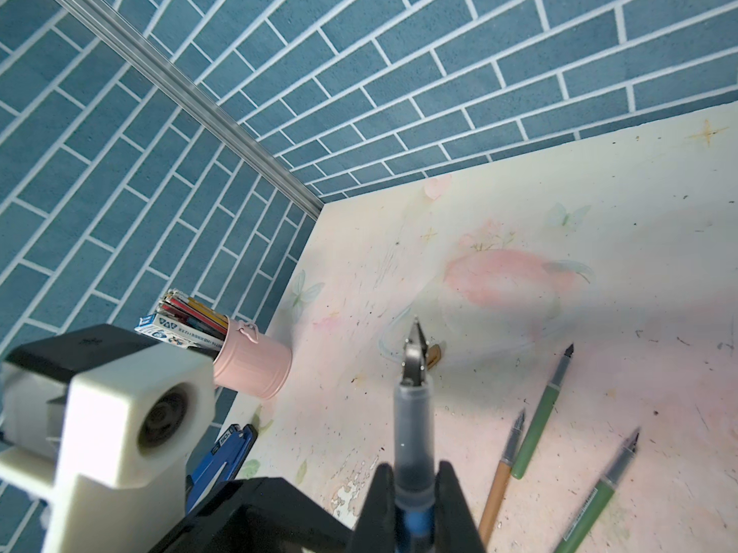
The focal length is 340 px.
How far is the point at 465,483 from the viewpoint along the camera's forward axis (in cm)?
30.9

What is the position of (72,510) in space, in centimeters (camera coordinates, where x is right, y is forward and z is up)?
(-8.0, 10.2, -6.0)

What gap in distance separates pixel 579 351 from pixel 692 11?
30.3 centimetres

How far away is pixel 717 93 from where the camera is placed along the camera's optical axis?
314mm

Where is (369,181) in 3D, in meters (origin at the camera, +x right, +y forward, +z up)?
(0.006, 0.671, 0.171)

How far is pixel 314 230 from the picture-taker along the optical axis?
0.74 m

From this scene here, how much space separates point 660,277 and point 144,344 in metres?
0.38

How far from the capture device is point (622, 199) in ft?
1.11

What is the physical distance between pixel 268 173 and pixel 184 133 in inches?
5.99

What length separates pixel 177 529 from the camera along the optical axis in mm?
129

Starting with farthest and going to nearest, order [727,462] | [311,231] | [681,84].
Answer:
[311,231]
[681,84]
[727,462]

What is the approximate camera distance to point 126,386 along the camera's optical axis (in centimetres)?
9.9

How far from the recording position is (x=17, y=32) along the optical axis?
0.51 meters

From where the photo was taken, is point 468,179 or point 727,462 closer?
point 727,462

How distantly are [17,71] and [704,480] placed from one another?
843 mm

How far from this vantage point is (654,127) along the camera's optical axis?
13.88 inches

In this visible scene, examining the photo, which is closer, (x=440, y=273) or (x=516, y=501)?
(x=516, y=501)

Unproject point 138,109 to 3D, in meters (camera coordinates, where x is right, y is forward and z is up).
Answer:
(-0.364, 0.599, 0.250)

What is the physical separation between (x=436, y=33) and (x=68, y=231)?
55.9 cm

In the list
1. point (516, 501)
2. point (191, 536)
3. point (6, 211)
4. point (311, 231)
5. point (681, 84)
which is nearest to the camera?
point (191, 536)

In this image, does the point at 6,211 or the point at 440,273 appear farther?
the point at 6,211

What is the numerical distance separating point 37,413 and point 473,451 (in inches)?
12.29

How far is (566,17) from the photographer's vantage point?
0.33 m
